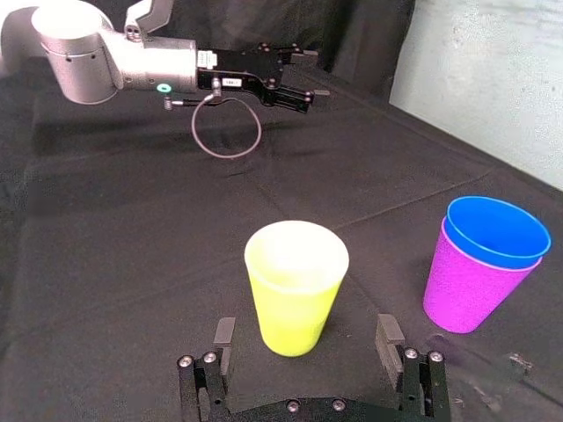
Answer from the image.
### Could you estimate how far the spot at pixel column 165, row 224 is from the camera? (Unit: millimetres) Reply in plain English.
From the lens, the spot at pixel column 165, row 224 is about 358 mm away.

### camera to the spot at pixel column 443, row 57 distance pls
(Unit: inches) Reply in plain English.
The spot at pixel column 443, row 57 has a depth from the camera of 33.0 in.

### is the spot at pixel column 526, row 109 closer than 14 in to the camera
Nope

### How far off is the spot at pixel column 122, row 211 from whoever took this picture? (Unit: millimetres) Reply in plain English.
The spot at pixel column 122, row 211 sits 371 mm from the camera.

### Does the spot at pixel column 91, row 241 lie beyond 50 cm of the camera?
Nope

